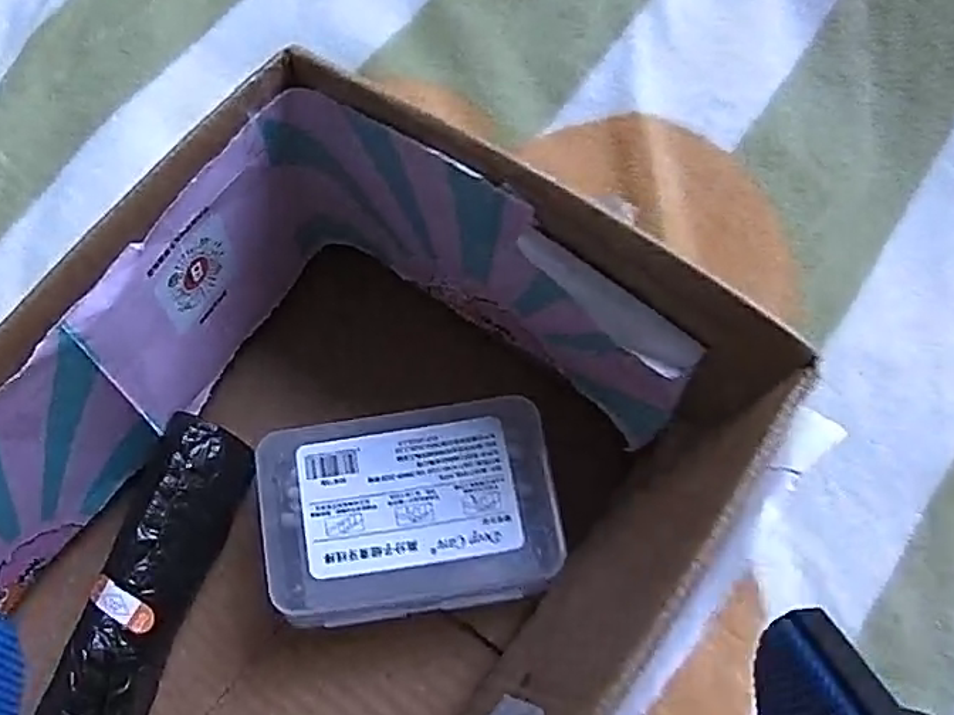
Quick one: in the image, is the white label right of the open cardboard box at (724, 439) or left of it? left
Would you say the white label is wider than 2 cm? yep
